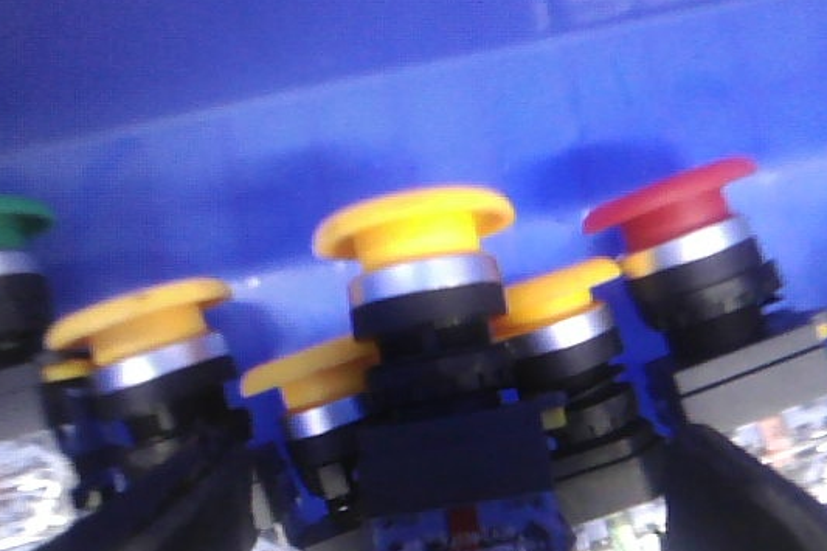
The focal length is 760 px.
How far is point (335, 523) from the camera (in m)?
0.147
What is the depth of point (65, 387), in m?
0.152
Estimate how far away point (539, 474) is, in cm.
11.9
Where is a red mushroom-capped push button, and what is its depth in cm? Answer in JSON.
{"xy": [686, 202], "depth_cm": 14.8}
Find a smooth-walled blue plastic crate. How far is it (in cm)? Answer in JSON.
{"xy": [193, 112], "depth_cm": 17.9}
